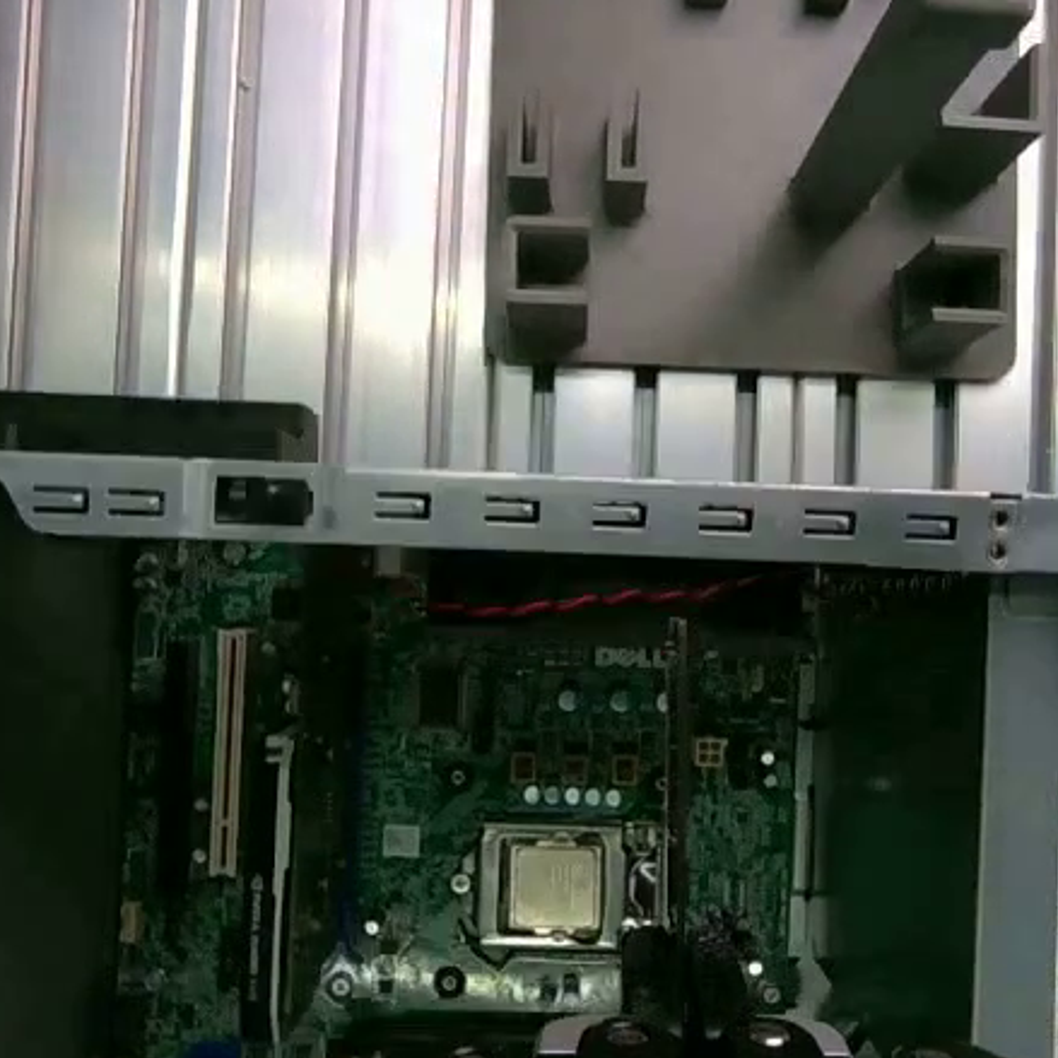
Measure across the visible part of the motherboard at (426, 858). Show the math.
Real size ≈ 24.5 cm
Endpoints: (125, 847), (794, 872)
Apparent size = √((794 - 125)² + (872 - 847)²) = 669 px
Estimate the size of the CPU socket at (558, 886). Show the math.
Real size ≈ 5.2 cm
Endpoints: (478, 886), (622, 886)
Apparent size = 622 - 478 = 144 px
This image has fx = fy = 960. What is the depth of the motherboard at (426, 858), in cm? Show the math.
Distance from the camera = focal length × real size / apparent size = 960 × 24.5 / 669 = 35.2 cm
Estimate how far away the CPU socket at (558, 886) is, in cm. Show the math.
Distance from the camera = focal length × real size / apparent size = 960 × 5.2 / 144 = 34.7 cm
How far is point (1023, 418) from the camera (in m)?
0.376
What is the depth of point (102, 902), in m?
0.333
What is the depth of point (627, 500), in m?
0.197
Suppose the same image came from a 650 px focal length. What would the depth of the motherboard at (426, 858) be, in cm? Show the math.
Distance from the camera = focal length × real size / apparent size = 650 × 24.5 / 669 = 23.8 cm
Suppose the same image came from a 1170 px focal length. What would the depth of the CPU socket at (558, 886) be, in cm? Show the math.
Distance from the camera = focal length × real size / apparent size = 1170 × 5.2 / 144 = 42.2 cm
